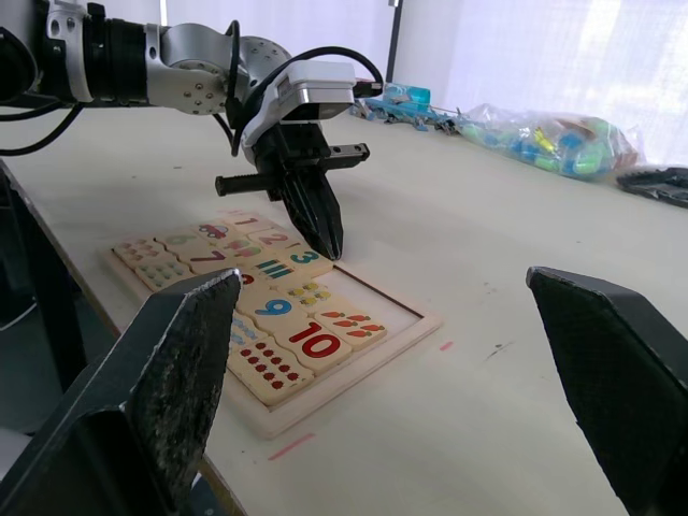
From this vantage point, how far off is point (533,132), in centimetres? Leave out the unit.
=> 64.8
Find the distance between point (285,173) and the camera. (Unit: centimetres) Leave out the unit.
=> 31.2
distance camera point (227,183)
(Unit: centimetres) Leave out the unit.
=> 30.8
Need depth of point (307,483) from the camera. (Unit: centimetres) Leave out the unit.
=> 15.6
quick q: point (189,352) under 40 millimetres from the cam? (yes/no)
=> No
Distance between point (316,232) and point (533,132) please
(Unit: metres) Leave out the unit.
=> 0.498
